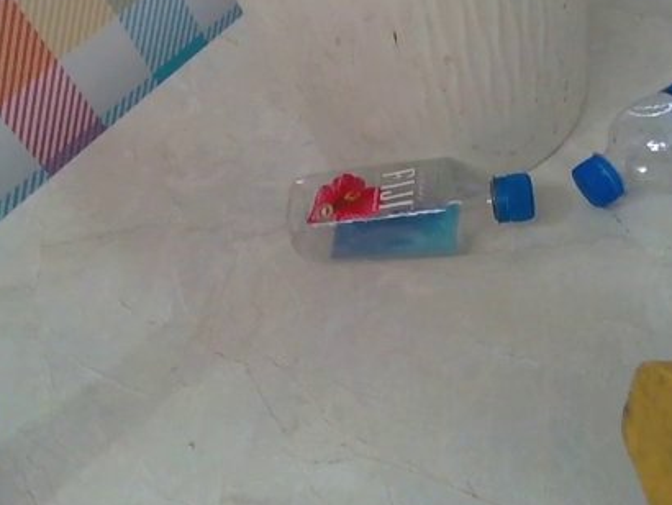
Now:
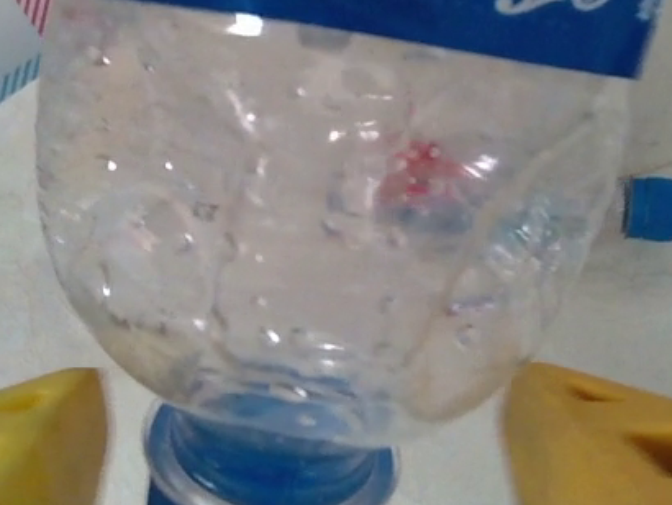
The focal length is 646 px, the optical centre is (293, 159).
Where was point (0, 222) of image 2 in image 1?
[17, 308]
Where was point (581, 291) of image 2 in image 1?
[478, 271]
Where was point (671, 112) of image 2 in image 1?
[515, 126]
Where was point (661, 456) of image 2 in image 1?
on the gripper
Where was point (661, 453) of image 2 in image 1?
on the gripper
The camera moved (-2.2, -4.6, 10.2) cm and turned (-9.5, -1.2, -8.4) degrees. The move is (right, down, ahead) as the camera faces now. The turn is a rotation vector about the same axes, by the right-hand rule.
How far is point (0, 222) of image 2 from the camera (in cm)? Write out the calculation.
In image 1: (17, 308)
Lens distortion: small
Without the rotation = (17, 308) rotated by (9.5, 1.2, 8.4) degrees = (27, 159)
Parallax in y = 159 − 222 = -63 px
Pixels from centre = 159 − 159 = 0 px
Depth = (focal length × move down − pixels from centre × move ahead) / parallax = (646 × (-4.6) − 0 × 10.2) / (-63) = (-2971.6 − 0) / (-63) = -2971.6 / (-63) = 47.2 cm
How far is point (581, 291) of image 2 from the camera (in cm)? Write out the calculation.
In image 1: (478, 271)
Lens distortion: small
Without the rotation = (478, 271) rotated by (9.5, 1.2, 8.4) degrees = (479, 190)
Parallax in x = 479 − 581 = -102 px
Pixels from centre = 479 − 293 = 186 px
Depth = (focal length × move right − pixels from centre × move ahead) / parallax = (646 × (-2.2) − 186 × 10.2) / (-102) = (-1421.2 − 1897.2) / (-102) = -3318.4 / (-102) = 32.5 cm
